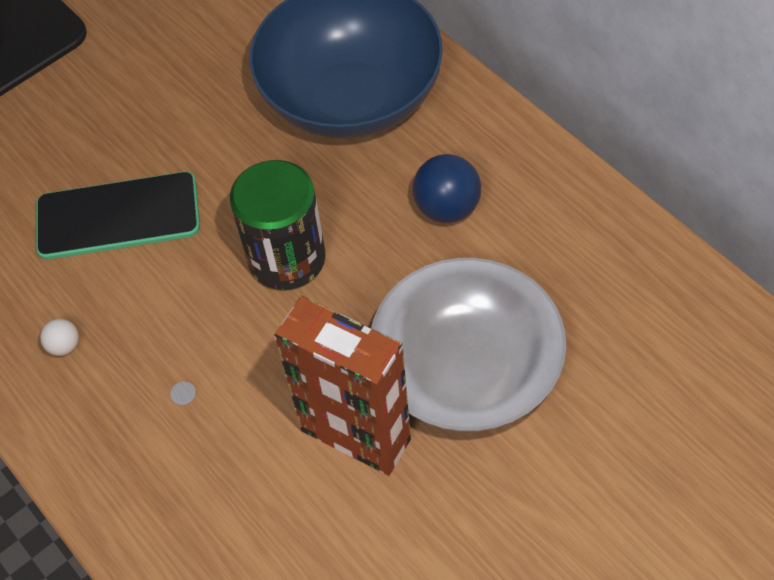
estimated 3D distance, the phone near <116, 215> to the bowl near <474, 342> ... 0.371 m
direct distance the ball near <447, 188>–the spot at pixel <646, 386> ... 0.251 m
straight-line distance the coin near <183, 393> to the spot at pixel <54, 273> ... 0.189 m
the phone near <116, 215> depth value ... 1.141 m
